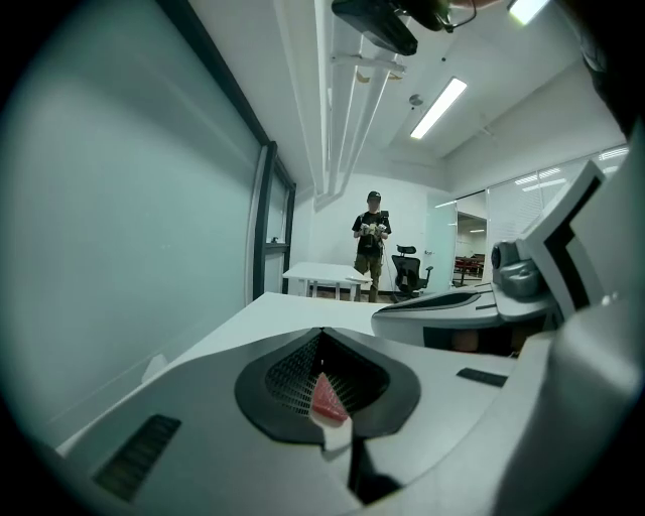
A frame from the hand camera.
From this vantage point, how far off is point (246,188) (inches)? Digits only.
37.7
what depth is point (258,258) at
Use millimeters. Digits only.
1125
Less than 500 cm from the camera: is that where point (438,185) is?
yes
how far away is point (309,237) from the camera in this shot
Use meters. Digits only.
2.058
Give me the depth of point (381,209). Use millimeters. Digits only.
2958
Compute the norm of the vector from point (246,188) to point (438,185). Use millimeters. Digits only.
3973
